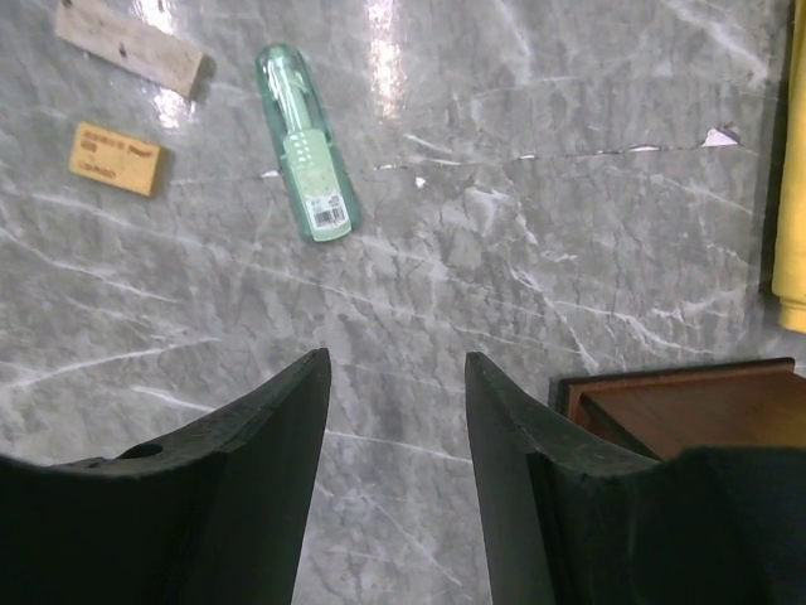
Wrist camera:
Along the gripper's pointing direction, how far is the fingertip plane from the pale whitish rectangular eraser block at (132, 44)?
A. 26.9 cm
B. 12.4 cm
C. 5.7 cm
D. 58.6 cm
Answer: B
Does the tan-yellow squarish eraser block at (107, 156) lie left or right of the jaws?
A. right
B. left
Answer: B
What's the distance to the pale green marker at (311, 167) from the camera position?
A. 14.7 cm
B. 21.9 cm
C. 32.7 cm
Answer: B
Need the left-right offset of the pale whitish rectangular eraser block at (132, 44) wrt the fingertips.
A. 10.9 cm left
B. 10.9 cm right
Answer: A
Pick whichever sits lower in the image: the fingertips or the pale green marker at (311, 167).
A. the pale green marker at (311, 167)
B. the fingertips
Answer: B
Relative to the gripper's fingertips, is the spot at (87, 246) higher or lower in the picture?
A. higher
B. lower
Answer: A
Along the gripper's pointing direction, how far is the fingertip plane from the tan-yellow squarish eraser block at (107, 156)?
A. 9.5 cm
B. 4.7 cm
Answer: A
